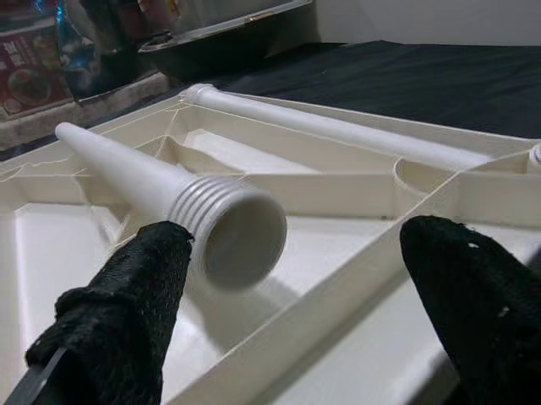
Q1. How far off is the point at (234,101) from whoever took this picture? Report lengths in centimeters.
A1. 37.3 cm

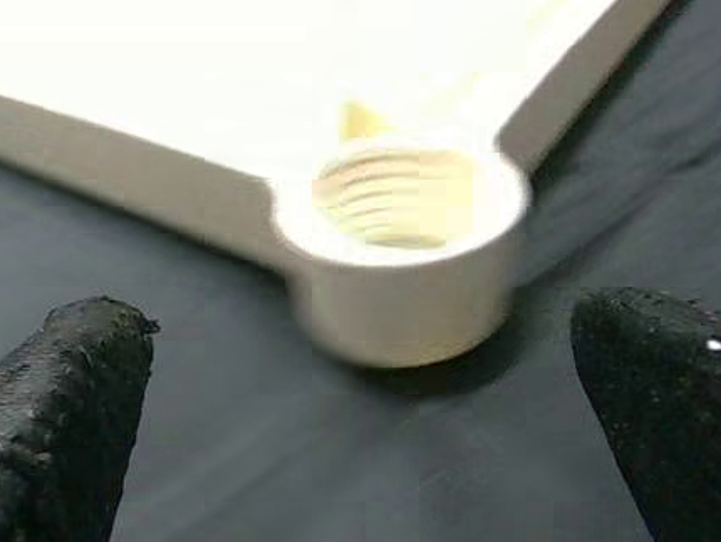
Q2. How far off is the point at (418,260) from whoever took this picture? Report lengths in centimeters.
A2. 14.8 cm

